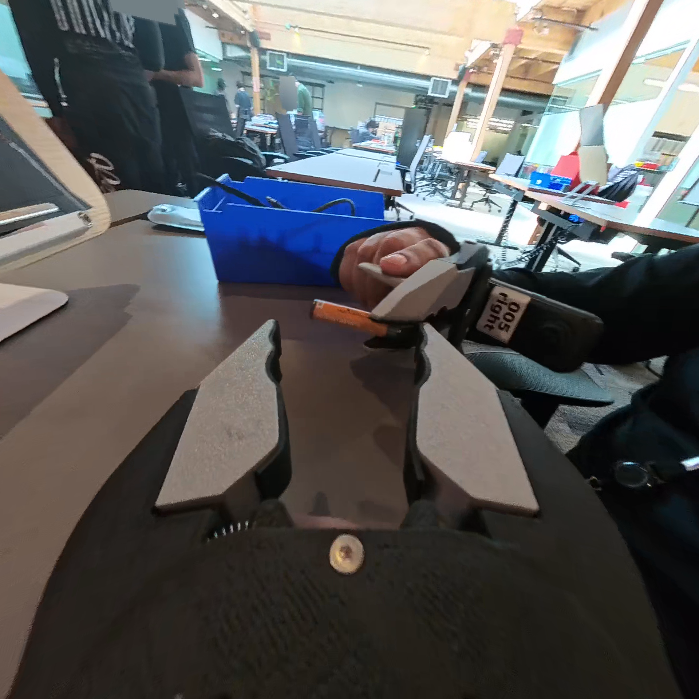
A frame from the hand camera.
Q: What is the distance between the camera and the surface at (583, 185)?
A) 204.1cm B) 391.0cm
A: A) 204.1cm
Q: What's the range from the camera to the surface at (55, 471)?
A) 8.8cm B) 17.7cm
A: B) 17.7cm
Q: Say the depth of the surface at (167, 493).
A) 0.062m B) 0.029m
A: A) 0.062m
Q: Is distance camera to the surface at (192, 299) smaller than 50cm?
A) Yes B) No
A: A) Yes
